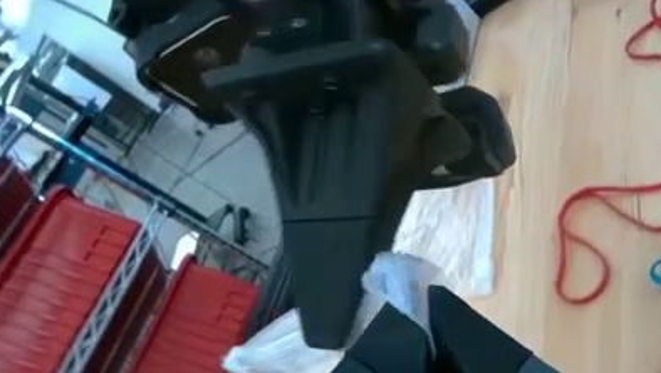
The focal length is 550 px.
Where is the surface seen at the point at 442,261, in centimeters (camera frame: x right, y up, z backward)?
(8.2, -5.5, -39.0)

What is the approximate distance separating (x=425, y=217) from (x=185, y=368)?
0.999 metres

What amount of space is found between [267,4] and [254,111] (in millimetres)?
31

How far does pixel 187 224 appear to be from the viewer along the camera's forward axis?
1.328 meters

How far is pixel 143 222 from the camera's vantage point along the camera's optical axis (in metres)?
1.274

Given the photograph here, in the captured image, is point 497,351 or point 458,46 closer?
point 497,351

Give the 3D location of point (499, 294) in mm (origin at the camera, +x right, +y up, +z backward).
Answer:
(105, -67, -327)

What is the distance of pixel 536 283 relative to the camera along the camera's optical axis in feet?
1.012

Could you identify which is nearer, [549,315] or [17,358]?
[549,315]

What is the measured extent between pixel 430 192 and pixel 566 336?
203 millimetres

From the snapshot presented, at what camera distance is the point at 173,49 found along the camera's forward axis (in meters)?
0.193

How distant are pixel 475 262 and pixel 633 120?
0.439ft

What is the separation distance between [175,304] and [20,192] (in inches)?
16.18

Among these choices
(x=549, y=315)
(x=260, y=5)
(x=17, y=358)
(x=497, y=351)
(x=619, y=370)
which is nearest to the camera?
(x=497, y=351)

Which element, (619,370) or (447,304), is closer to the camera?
(447,304)

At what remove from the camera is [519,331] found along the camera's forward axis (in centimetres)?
29.7

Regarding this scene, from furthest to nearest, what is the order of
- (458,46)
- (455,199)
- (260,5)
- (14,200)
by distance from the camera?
(14,200) → (455,199) → (458,46) → (260,5)

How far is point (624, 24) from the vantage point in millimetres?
377

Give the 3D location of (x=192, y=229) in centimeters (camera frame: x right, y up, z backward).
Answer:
(-32.7, -10.4, -133.6)

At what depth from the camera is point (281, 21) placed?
0.145 metres

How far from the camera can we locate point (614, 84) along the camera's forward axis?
1.151 feet

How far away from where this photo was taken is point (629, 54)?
35.2 centimetres

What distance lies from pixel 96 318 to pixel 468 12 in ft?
3.151
